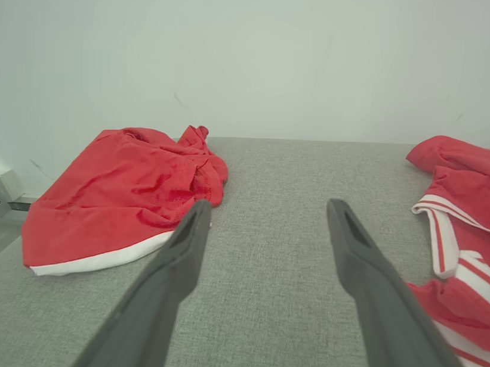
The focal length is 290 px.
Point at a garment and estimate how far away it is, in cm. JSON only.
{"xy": [107, 213], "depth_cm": 26.1}
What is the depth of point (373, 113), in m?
0.581
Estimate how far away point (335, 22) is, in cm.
51.1
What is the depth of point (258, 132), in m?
0.637
